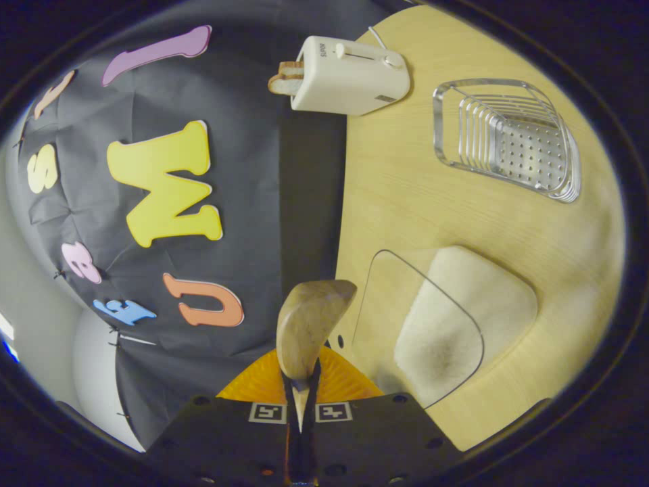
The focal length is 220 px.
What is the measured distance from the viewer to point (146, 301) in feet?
2.040

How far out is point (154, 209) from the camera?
45.8 centimetres

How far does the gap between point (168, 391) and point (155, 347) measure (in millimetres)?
312

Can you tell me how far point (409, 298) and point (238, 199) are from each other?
1.532 ft

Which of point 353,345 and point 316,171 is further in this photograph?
point 353,345

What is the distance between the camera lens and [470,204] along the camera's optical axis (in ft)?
0.841

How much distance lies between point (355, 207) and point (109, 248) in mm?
772

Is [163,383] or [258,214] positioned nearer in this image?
[258,214]

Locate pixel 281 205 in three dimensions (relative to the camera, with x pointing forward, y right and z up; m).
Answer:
(0.567, -0.109, 0.113)

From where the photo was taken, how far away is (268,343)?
35.17 inches

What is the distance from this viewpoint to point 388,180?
17.01 inches

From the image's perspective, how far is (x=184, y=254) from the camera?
565 mm

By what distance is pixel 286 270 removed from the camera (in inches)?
27.38

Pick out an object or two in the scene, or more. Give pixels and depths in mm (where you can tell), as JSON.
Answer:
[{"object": "glass bowl", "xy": [440, 325]}, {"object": "white toaster", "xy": [349, 74]}, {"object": "chopstick holder", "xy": [508, 138]}, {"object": "wooden spoon", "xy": [311, 325], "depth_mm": 98}]

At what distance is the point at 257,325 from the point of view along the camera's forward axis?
2.660 ft

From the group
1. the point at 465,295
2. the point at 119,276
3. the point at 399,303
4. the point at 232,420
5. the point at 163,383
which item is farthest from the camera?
the point at 163,383

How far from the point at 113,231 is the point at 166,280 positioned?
0.882 ft

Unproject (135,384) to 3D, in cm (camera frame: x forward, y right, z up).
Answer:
(59.1, -97.1, -82.8)
